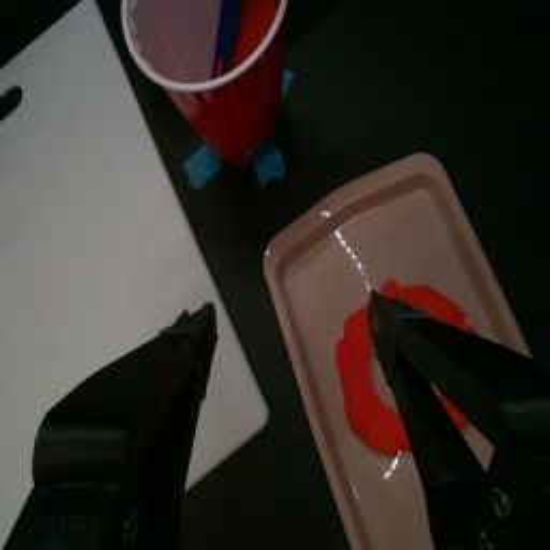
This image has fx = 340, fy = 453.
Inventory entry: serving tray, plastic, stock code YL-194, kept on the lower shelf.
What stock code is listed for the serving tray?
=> The serving tray's stock code is YL-194.
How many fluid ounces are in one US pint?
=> There are 16 US fluid ounces in one US pint.
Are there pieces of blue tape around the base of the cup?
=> Yes, blue tape is stuck around the base of the cup.
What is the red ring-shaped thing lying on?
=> On a pinkish tray
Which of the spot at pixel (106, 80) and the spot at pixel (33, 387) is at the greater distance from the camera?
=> It would be the spot at pixel (106, 80).
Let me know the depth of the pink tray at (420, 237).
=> Somewhere near 261 millimeters.
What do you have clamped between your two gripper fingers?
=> Nothing, the fingers are apart
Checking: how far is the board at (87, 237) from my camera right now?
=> Around 300 millimeters.
